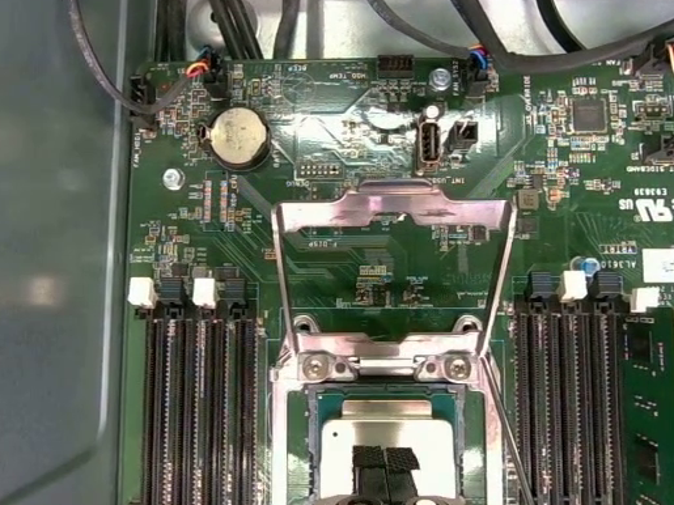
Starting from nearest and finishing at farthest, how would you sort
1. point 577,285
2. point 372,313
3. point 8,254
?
point 8,254 → point 577,285 → point 372,313

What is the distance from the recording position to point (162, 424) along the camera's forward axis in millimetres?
174

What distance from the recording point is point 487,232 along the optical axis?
0.581 feet

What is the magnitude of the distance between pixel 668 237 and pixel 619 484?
0.274ft

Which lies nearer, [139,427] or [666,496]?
[666,496]

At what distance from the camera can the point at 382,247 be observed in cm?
17.9

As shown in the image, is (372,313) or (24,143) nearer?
(24,143)

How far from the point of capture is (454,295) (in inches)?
6.92

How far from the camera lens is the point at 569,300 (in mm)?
161

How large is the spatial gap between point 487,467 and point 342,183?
0.350 ft

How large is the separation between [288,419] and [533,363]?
0.08m

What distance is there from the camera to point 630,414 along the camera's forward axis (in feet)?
0.53

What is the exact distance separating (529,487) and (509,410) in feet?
0.08

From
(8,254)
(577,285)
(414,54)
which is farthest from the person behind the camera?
(414,54)

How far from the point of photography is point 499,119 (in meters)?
0.18

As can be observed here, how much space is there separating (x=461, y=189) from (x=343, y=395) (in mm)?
81

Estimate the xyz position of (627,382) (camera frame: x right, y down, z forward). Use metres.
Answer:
(0.092, 0.041, 0.162)

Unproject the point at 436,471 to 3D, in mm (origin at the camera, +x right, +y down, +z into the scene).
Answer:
(31, 69, 162)

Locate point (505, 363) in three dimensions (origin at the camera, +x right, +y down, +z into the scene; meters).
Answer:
(0.056, 0.037, 0.172)

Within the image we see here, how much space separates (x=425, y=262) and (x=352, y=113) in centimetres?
5.9

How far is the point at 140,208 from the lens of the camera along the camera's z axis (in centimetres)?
18.4

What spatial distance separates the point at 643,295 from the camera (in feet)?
0.50

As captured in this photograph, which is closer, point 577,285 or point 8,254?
point 8,254
